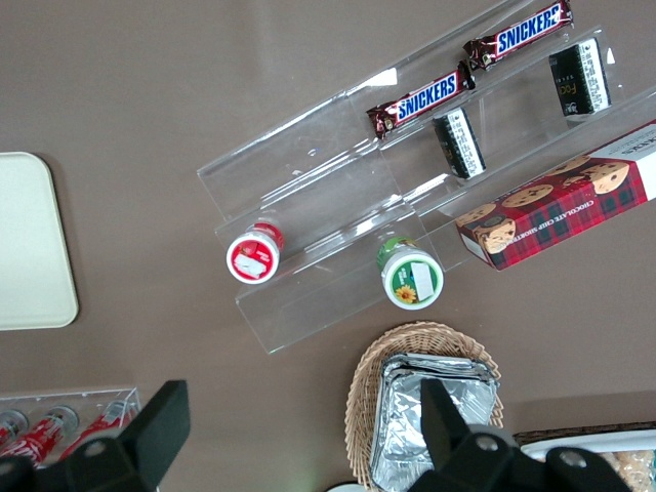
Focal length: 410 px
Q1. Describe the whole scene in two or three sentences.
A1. A clear plastic tiered rack stands on a grey-brown surface, holding candy bars, dark boxes with barcodes, two white-lidded containers and a red plaid cookie box. Below it is a wicker basket with a shiny silver foil package, and a pale tray lies to the left. Red bottles sit in a clear bin at the lower left, and black gripper parts show along the bottom edge.

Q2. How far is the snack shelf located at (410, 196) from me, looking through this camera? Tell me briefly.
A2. The distance from the camera to the snack shelf located at (410, 196) is 570mm.

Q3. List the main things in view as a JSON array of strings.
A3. ["clear tiered rack", "candy bars", "dark boxes with barcodes", "white-lidded containers", "plaid cookie box", "pale tray", "wicker basket", "silver foil package", "red bottles", "clear bin", "black gripper"]

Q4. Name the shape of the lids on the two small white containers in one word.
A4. Round

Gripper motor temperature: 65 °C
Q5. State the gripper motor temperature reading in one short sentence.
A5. The gripper motor temperature is 65 °C.

